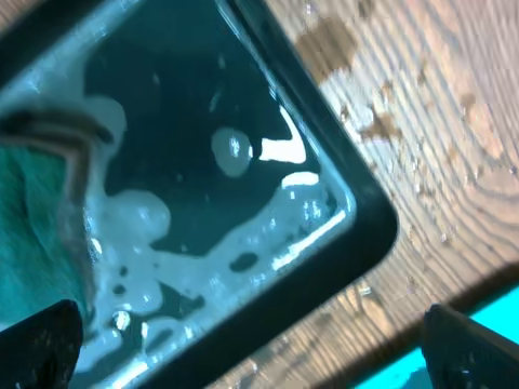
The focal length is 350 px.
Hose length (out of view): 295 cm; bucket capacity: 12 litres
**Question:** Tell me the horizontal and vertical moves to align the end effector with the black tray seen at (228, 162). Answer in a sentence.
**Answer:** It needs 1.2 cm left and 0.4 cm up.

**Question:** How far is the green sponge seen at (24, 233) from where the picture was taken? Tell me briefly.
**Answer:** Around 17.3 cm.

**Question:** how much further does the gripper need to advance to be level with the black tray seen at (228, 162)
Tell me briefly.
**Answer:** 11.1 cm along the approach axis.

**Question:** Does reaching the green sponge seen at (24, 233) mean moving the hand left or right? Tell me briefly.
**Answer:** Left, no doubt.

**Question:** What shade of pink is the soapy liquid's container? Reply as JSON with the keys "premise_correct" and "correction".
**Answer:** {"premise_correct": false, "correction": "The container is black or very dark, not pink."}

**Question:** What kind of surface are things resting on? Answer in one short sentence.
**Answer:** They are resting on a wet surface with a wood grain.

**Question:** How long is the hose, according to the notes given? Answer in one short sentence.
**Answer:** The hose is 295 cm long.

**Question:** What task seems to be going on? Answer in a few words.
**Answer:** Washing or wiping a tray

